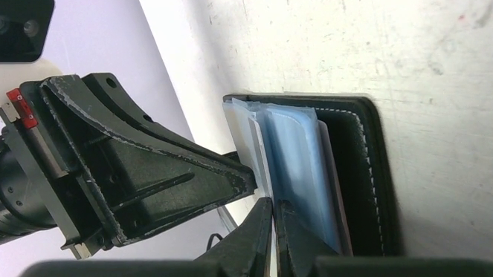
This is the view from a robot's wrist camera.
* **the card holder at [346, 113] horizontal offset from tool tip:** Right 2.1 cm.
